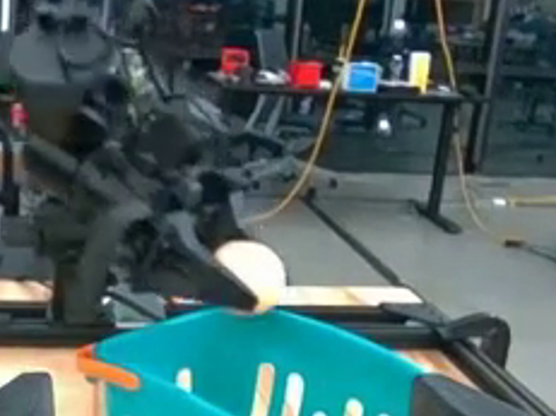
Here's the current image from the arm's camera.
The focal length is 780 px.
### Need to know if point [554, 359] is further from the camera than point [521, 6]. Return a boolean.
false

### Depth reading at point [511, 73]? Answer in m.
Roughly 5.17 m from the viewpoint.

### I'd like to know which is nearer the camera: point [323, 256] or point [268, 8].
point [323, 256]

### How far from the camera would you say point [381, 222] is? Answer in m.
About 4.94 m.

